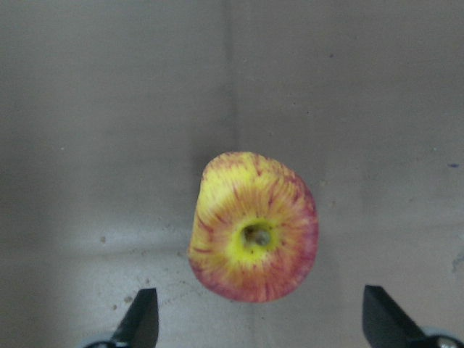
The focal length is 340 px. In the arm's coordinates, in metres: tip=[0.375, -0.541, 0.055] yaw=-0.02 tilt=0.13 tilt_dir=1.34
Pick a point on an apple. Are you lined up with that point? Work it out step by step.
Apple: pixel (254, 246)
Going straight down, the gripper lands at: (258, 296)
Offset right in the picture ≈ -0.003 m
Offset up in the picture ≈ 0.026 m
Picture right, in the arm's axes = (cos(yaw), sin(yaw)) = (cos(-0.02), sin(-0.02)) = (1.000, -0.020)
Picture up, in the arm's axes = (-sin(yaw), cos(yaw)) = (0.020, 1.000)
Move = offset right × picture right + offset up × picture up = -0.003 × (1.000, -0.020) + 0.026 × (0.020, 1.000) = (-0.002, 0.026) m
New position = tip + move = (0.375, -0.541) + (-0.002, 0.026) = (0.373, -0.515) m
Distance to move = √((-0.002)² + 0.026²) = 0.026 m
Lined up (within 0.02 m)? 0.026 ≥ 0.02, so no
